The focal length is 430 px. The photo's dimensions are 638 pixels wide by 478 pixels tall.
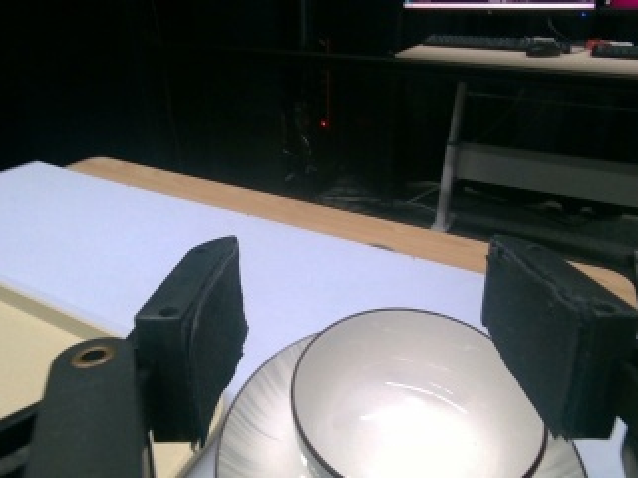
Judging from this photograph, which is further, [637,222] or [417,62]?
[637,222]

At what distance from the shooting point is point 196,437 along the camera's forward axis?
7.1cm

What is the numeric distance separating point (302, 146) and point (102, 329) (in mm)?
1773

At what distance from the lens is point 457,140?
5.358 ft

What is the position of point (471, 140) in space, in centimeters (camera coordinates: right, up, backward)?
(60.2, 38.9, -169.8)

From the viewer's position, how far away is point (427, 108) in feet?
6.15

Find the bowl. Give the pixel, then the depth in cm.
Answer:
(415, 399), 25.3 cm

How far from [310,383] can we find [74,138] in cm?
137.5

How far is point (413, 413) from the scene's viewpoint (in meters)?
0.25

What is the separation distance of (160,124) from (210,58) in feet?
1.12

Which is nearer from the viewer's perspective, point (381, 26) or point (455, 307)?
point (455, 307)

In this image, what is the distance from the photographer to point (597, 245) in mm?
1754

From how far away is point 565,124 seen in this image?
1.61 meters

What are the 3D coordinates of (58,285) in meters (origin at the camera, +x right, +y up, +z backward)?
(-0.235, -0.042, -0.393)

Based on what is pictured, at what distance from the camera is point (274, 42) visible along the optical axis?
5.022 ft

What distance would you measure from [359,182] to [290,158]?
15.43 inches

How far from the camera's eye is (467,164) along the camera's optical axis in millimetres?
1687
